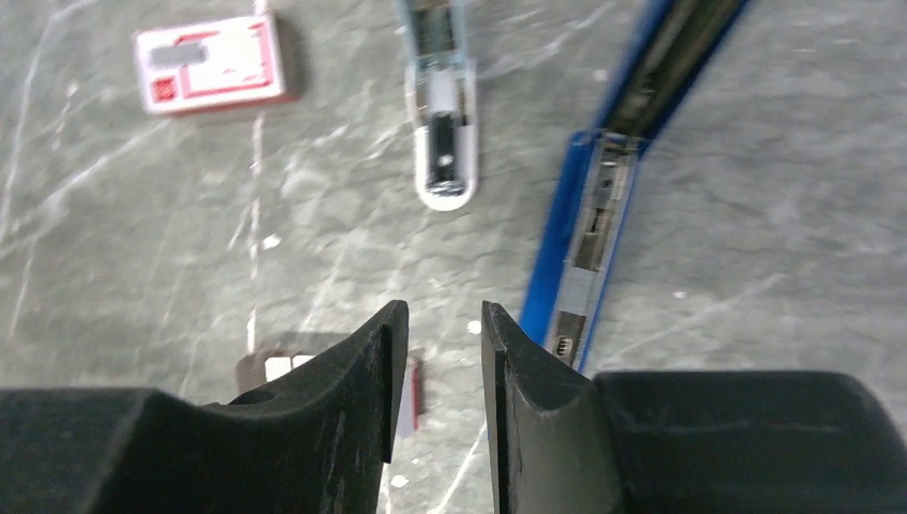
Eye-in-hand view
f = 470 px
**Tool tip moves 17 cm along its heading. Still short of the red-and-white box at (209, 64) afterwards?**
no

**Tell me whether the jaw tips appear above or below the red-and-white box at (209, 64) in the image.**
below

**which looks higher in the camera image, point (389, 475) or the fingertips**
the fingertips

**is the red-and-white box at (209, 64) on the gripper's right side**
no

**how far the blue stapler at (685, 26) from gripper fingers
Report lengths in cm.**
~10.9 cm

